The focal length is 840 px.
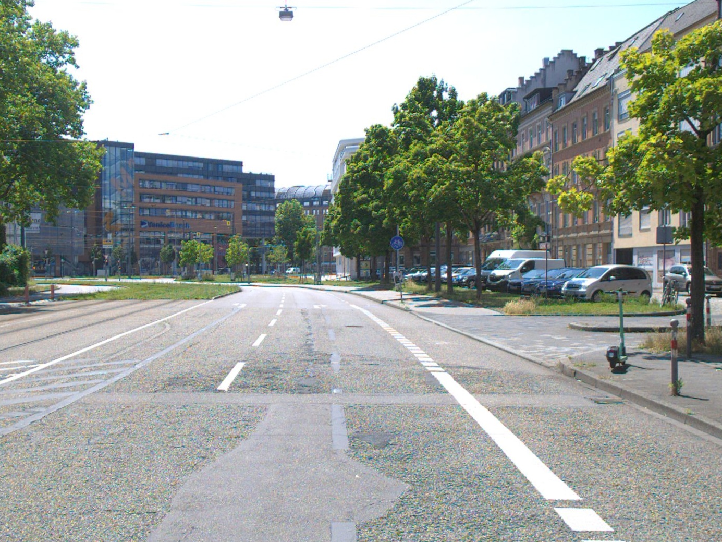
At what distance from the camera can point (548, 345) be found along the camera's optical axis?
56.9ft

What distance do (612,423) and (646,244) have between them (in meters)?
53.6

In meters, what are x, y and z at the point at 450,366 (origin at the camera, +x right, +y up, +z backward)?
(1.43, -1.47, -13.54)

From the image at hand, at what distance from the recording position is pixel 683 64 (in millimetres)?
15099

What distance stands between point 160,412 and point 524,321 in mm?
17230

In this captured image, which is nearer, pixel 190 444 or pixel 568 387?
pixel 190 444

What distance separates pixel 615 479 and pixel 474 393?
4367 millimetres

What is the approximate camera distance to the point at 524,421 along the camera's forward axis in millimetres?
8777

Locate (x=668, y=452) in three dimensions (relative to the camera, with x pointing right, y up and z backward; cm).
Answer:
(268, -151, -741)

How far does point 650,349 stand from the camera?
15002 millimetres

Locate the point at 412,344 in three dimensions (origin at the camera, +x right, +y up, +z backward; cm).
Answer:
(104, -143, -1731)

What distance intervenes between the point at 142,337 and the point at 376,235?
4777cm

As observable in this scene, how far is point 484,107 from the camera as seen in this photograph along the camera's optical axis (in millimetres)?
36753

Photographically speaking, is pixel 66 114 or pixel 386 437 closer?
pixel 386 437

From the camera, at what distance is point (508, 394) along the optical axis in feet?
34.7

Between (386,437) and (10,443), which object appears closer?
(10,443)

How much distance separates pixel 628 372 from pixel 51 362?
887 cm

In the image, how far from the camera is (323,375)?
1220cm

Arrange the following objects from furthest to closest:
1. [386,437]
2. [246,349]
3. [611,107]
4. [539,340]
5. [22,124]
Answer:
[611,107] > [22,124] > [539,340] > [246,349] > [386,437]

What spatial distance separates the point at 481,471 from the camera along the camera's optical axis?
646 centimetres

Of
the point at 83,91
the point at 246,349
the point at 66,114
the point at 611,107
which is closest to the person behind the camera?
the point at 246,349

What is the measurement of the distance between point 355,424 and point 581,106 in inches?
2629

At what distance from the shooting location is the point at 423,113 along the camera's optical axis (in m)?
44.1
